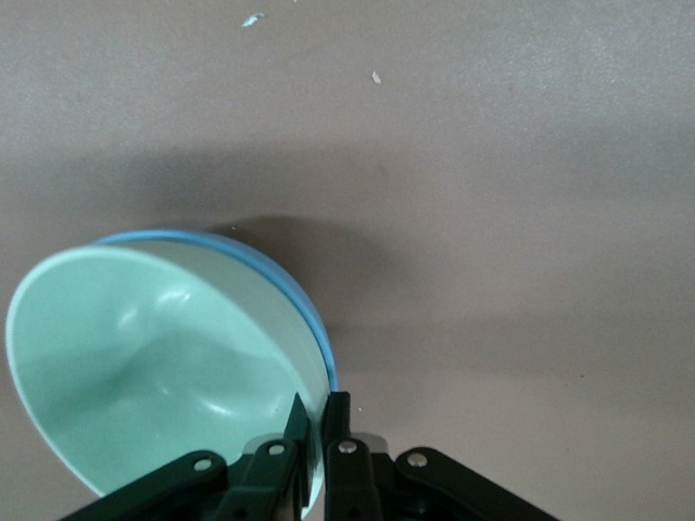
> Of the two, point <540, 87> and point <350, 471>, which one is farther back?
point <540, 87>
> Of the two, point <336, 26> and point <660, 399>, which one is farther back?
point <660, 399>
> Of the two, point <314, 372> and point <217, 327>, which one is farther back?
point <217, 327>
> i need the depth for point <90, 355>
Give it in cm. A rough figure will do. Leave out the unit.
17
